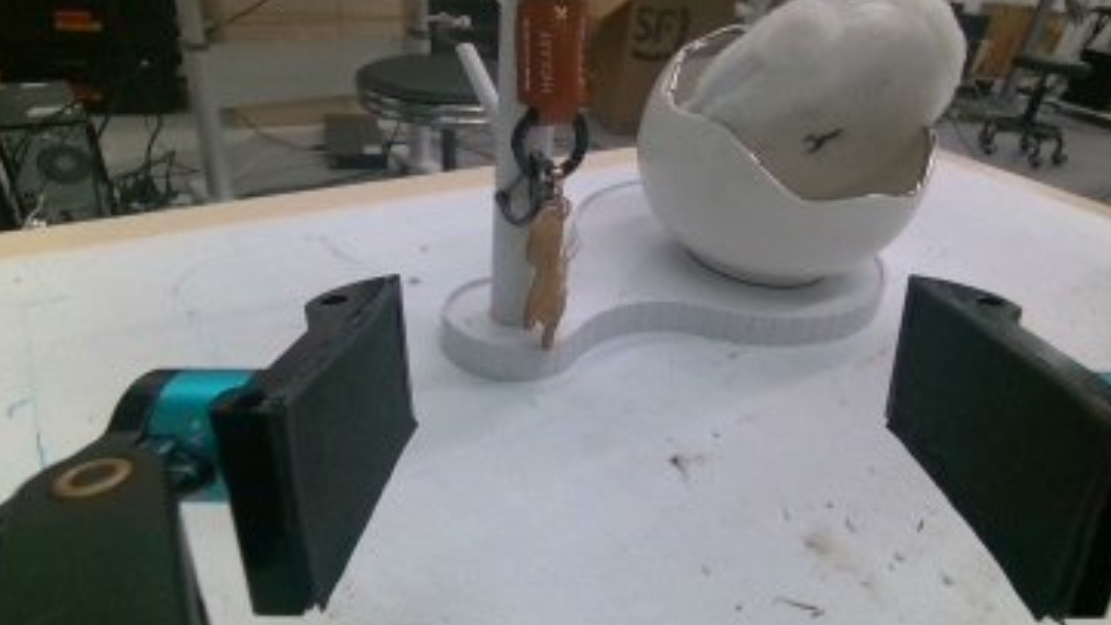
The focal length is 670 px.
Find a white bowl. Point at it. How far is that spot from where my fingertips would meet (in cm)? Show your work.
Where the fingertips would meet: at (648, 355), depth ≈ 11.4 cm
White bowl: at (774, 238), depth ≈ 28.6 cm
Ahead = object depth - fingertip depth = 28.6 - 11.4 = 17.2 cm
Right of the fingertips ≈ 6.8 cm
Down from the fingertips ≈ -3.9 cm
Straight-line distance = sqrt(ahead^2 + right^2 + down^2) = sqrt(17.2^2 + 6.8^2 + (-3.9)^2) = 18.9 cm
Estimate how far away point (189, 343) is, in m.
0.256
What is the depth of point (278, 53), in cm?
164.2
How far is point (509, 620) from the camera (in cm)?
17.3
